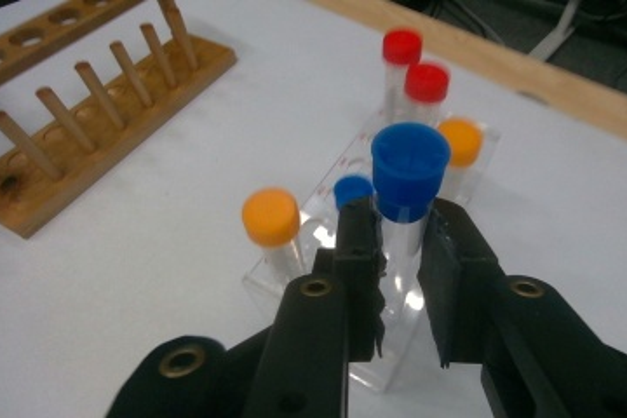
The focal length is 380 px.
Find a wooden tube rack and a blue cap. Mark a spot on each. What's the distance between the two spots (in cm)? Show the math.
Wooden tube rack: at (61, 159), depth ≈ 28.9 cm
Blue cap: at (410, 145), depth ≈ 7.1 cm
Gap in the image plane ≈ 24.1 cm
Depth gap = 28.9 − 7.1 = 21.8 cm
Total distance = √(gap in the image plane² + depth gap²) = √(24.1² + 21.8²) = 32.5 cm
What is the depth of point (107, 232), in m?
0.270
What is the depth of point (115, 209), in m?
0.282
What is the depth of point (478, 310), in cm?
7.5
